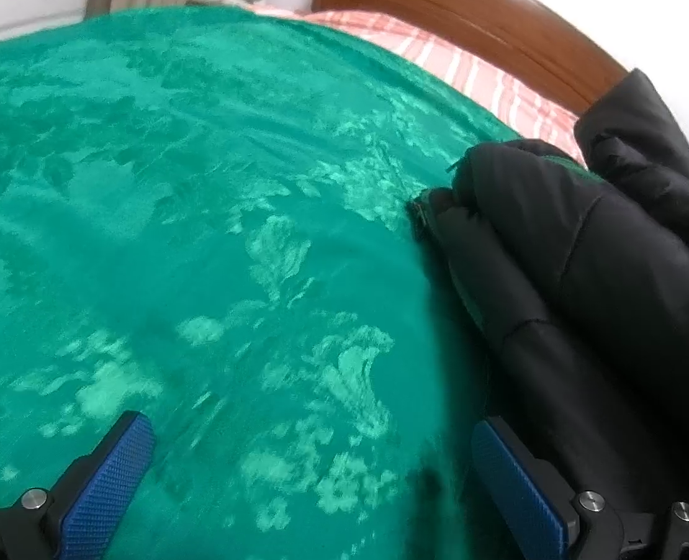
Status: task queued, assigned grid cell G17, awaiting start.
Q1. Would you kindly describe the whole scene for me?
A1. A shiny green cover with a lighter pattern is spread over what looks like a bed, with striped fabric and a brown wooden headboard behind it. A puffy black item, possibly a jacket, lies on the right side. Two blue-padded gripper jaws are visible at the bottom.

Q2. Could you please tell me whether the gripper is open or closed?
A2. The gripper is open, with its two jaws spread apart.

Q3. From where the camera is, is the green blanket at <97, 222> the more distant one compared to the pink striped sheet at <470, 66>? (Y/N)
A3. N

Q4. Which of these two is further from the camera: the spot at <157, 440>, the spot at <580, 97>? Answer in a sentence.
A4. Looking at the spot at <157, 440> and the spot at <580, 97>, the one further back is the spot at <580, 97>.

Q5. Looking at this photo, what's the depth of the wooden headboard at <462, 5>? Answer in a sentence.
A5. Looking through the camera, the wooden headboard at <462, 5> is about 1400 millimeters away.

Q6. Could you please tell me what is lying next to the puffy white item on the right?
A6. The puffy item is actually black; it's beside green fabric.

Q7. How far off is the wooden headboard at <462, 5> from the spot at <259, 278>? Answer in a sentence.
A7. A straight line from the spot at <259, 278> to the wooden headboard at <462, 5> would be 1905 millimeters long.

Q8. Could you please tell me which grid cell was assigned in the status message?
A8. The assigned grid cell is G17.

